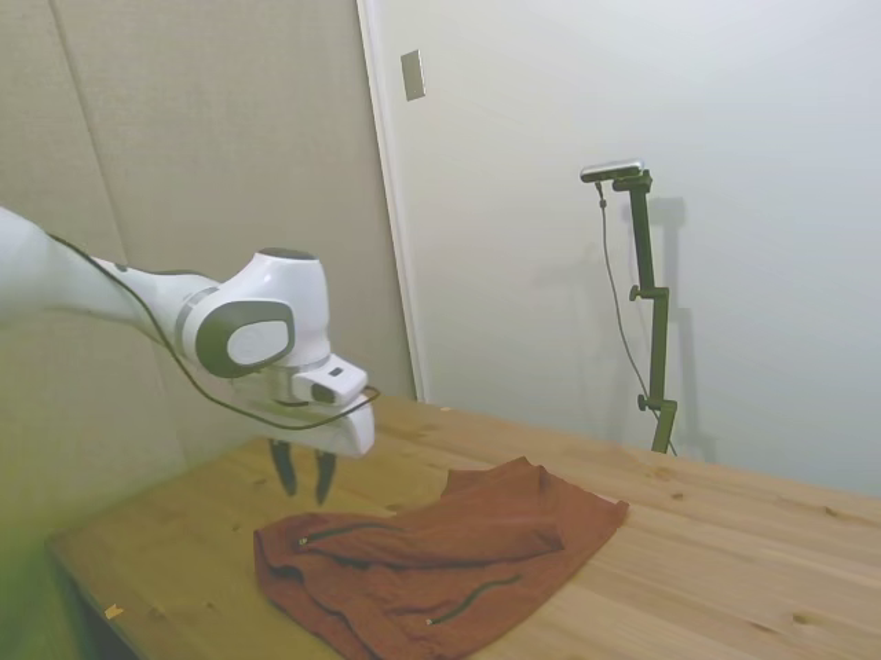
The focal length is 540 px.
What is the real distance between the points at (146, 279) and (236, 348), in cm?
14.2
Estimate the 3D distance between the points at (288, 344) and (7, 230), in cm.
26.1
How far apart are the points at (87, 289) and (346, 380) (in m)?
0.280
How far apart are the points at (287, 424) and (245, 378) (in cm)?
8.0
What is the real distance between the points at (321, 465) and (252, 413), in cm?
11.4
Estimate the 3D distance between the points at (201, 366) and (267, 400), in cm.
15.7
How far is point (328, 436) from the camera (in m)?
0.673
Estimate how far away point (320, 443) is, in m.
0.683
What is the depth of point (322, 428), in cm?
67.2
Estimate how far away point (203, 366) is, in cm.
54.9
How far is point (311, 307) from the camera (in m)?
0.616
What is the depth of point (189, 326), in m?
0.542
